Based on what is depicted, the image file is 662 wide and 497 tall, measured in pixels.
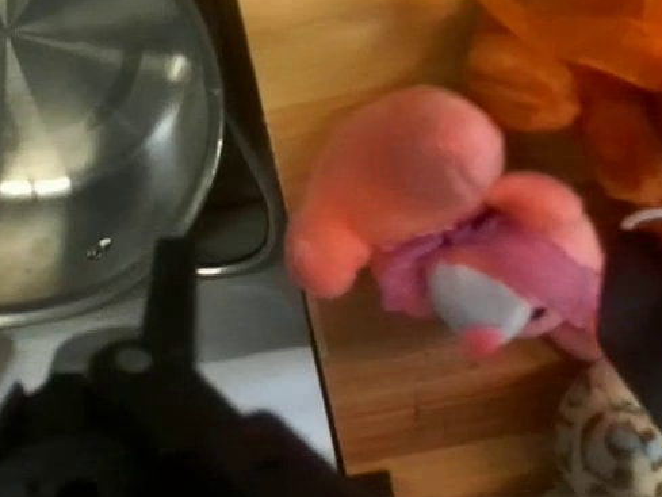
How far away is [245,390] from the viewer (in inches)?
9.37

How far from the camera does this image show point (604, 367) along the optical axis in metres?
0.219

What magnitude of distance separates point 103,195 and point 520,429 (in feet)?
0.413

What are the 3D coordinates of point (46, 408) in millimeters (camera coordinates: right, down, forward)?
(-34, 19, 117)

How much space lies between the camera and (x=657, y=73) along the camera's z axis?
0.571 ft

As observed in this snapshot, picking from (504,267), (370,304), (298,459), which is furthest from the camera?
(370,304)

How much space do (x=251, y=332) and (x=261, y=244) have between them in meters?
0.027

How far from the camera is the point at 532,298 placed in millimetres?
182

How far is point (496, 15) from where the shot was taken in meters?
0.187

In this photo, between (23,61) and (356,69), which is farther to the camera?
(23,61)

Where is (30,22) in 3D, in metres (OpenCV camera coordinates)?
(-0.079, -0.060, 0.253)

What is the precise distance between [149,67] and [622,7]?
0.129 meters

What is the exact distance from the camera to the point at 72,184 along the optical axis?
0.906 ft

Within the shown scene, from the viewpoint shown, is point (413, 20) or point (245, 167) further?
point (245, 167)

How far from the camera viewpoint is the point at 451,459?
241 mm

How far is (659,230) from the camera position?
18.9 cm

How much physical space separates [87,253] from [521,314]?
131mm

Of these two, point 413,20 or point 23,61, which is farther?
point 23,61

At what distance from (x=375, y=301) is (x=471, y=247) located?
0.047 metres

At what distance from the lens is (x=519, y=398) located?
0.236m

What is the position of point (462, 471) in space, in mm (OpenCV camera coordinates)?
(30, 52, 242)

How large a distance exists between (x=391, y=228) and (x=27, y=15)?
126 mm

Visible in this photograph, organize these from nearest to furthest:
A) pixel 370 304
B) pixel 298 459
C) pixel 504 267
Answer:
pixel 298 459 < pixel 504 267 < pixel 370 304
